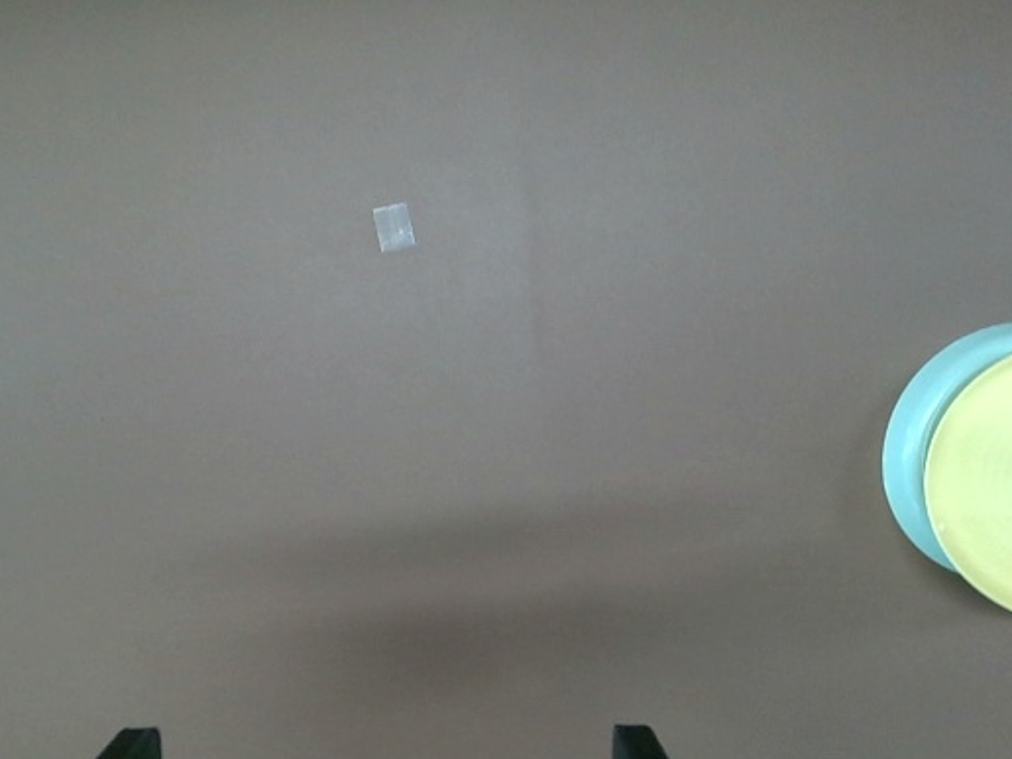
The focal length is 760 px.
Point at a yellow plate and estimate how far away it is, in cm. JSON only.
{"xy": [993, 445], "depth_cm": 49.0}
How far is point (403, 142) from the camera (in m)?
0.513
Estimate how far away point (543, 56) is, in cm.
50.2
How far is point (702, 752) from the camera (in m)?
0.562
